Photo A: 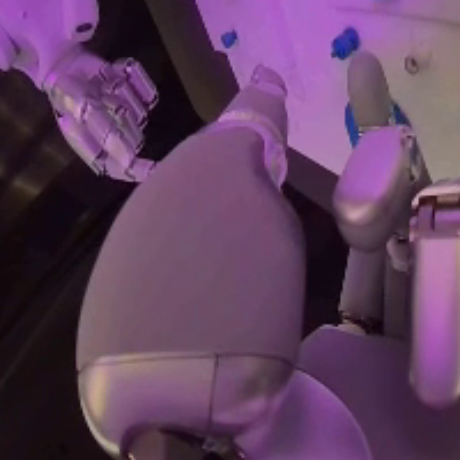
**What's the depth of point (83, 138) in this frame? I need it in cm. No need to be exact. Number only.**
27

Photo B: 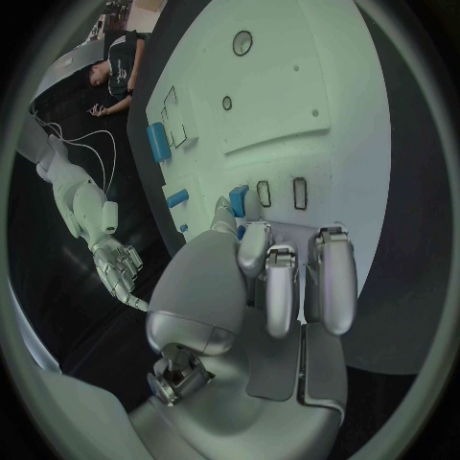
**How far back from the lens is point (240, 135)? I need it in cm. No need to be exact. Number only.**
12

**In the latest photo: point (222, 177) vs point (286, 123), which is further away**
point (222, 177)

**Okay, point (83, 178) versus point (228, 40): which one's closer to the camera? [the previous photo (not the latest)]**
point (228, 40)

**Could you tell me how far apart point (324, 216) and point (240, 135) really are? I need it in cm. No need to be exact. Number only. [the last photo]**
10

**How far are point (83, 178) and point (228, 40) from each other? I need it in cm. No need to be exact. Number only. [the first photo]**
127

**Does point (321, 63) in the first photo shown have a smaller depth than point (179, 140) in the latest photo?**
No.

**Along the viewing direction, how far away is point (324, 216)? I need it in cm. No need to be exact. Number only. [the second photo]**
10

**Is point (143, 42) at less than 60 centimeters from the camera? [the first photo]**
No.

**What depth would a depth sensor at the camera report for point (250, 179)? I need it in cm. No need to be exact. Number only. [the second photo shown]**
13

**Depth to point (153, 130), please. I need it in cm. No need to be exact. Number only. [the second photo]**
19

